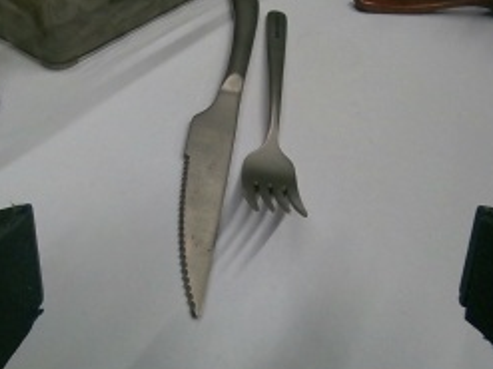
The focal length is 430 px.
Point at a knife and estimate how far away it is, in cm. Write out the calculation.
Pixel: (210, 140)
Opposite edges: (187, 147), (230, 155)
Apparent size = √((230 − 187)² + (155 − 147)²) = 44 px
True size ≈ 1.9 cm
Depth = focal length × true size / apparent size = 430 × 1.9 / 44 = 18.6 cm
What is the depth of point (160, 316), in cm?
14.0
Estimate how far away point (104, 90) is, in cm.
21.1
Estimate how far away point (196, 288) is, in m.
0.147
